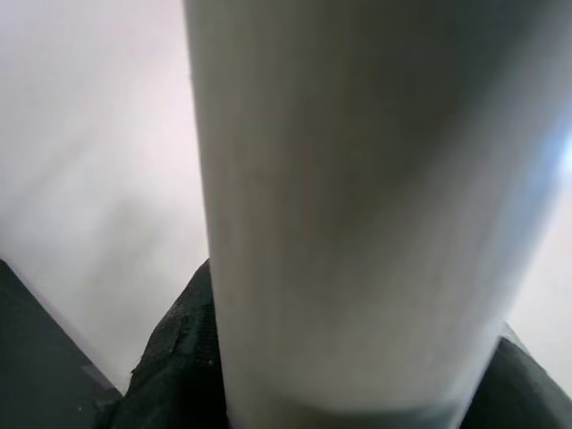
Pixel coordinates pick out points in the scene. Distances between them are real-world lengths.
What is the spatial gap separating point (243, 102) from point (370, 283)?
3.4 cm

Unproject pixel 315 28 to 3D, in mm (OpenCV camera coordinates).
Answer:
(3, -22, 43)

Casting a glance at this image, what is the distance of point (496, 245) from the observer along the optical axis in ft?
0.187

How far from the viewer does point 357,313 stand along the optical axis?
63 millimetres

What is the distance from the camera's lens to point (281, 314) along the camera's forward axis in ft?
0.229

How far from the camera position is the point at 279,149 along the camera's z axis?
0.050 metres

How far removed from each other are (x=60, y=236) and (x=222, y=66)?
0.915m

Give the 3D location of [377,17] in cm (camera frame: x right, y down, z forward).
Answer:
(1.1, -2.4, 4.4)

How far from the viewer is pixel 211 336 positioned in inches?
2.70

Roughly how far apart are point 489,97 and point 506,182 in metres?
0.013

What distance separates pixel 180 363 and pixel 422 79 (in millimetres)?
59

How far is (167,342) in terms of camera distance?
0.214 feet

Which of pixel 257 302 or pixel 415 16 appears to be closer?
pixel 415 16

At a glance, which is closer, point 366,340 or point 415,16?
point 415,16

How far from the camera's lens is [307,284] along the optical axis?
0.066 m

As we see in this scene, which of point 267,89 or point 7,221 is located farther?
point 7,221

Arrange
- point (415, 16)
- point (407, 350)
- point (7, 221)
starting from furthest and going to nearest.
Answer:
1. point (7, 221)
2. point (407, 350)
3. point (415, 16)

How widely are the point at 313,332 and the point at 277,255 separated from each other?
0.069ft

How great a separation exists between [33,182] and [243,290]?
95.7 centimetres

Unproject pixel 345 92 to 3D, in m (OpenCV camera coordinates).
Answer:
(0.007, -0.016, 0.047)

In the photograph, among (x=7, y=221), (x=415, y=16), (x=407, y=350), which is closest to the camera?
(x=415, y=16)

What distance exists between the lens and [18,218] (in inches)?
32.09

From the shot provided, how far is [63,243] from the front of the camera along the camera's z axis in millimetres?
807
